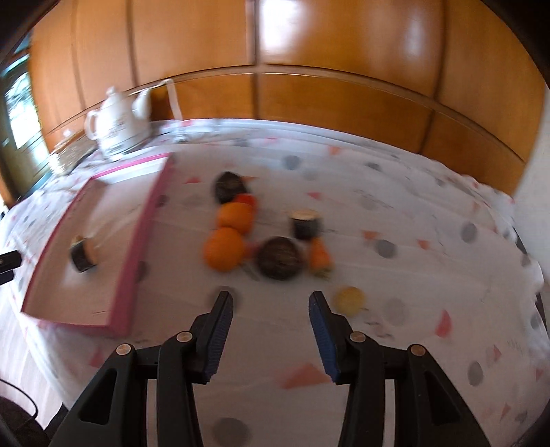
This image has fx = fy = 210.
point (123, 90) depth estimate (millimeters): 414
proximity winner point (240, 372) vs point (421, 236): point (240, 372)
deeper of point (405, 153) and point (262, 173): point (405, 153)
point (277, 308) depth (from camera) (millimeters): 175
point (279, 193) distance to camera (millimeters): 285
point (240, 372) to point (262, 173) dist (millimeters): 271
